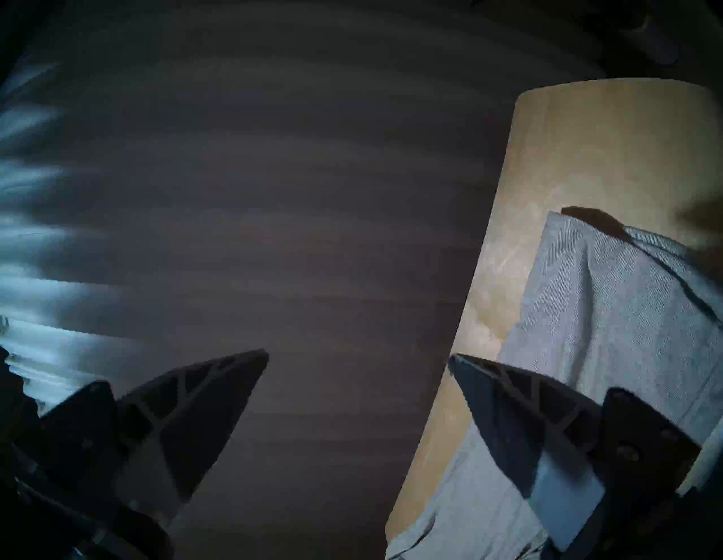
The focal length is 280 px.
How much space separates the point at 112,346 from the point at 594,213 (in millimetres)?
1471

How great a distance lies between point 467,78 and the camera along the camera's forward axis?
0.728 metres

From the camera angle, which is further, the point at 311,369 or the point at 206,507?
the point at 206,507

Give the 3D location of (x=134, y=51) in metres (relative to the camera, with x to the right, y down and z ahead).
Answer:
(-0.641, -0.651, 0.578)

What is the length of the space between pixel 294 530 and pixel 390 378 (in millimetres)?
1724

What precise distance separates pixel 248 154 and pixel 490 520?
955mm

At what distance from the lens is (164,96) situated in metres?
0.655

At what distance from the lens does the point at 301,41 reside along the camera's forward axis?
0.647 m

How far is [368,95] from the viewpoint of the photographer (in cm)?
72.6

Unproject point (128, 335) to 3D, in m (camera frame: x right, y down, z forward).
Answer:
(-0.896, 0.227, 0.955)

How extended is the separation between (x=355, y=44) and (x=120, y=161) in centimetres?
76.7

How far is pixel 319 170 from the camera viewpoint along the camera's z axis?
0.798 m

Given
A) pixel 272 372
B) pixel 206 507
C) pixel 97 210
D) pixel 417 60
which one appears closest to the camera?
pixel 417 60

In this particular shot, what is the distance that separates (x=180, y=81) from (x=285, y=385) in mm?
1130

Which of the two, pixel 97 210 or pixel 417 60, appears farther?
pixel 97 210

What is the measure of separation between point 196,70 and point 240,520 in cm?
256.6

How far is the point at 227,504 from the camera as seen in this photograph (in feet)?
5.073

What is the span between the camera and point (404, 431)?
1.362 metres

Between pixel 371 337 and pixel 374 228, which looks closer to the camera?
pixel 374 228

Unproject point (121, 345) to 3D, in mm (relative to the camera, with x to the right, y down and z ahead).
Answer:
(-951, 275, 971)

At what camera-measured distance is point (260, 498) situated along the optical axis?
152.1 cm

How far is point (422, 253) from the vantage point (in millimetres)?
952

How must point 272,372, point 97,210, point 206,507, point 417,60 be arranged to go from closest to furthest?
1. point 417,60
2. point 97,210
3. point 272,372
4. point 206,507
